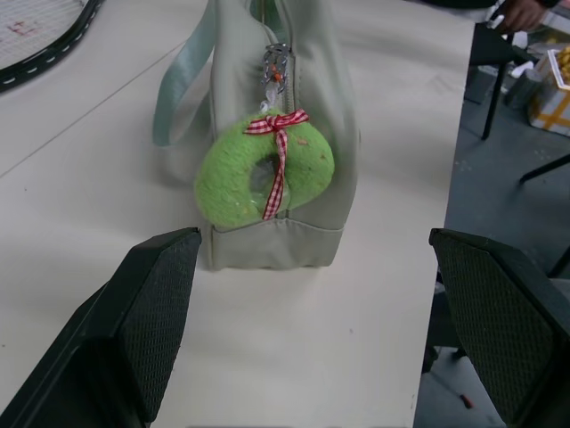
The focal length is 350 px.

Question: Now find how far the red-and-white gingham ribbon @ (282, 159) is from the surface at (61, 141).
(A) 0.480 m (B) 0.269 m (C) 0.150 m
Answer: B

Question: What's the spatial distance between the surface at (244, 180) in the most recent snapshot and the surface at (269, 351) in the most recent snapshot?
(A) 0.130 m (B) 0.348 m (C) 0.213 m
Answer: A

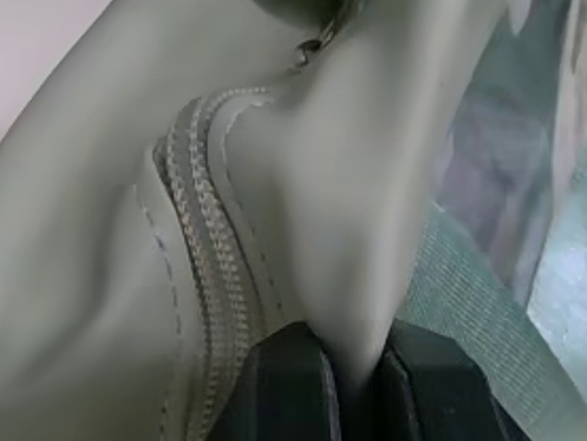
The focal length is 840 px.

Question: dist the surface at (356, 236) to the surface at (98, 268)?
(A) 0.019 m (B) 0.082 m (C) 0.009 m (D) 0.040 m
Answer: D

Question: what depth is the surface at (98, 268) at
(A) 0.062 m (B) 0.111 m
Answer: B

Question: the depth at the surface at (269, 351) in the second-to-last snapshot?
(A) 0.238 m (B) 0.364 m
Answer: A

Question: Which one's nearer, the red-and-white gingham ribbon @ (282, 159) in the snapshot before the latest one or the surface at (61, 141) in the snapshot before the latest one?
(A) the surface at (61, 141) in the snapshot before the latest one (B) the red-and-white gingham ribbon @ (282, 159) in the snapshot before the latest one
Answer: B

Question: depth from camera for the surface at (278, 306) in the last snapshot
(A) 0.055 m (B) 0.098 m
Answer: B

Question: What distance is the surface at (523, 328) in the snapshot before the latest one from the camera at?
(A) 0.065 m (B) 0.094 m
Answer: A

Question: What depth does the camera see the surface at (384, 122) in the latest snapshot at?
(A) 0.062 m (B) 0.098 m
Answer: B

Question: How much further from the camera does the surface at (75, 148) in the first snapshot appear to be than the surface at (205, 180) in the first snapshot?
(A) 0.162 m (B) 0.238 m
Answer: A

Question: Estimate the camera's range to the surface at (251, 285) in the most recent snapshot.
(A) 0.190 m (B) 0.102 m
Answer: B

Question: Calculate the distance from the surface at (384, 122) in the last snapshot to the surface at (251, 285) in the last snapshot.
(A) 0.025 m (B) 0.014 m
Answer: A

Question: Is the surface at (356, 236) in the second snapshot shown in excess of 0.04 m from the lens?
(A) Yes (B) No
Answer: A

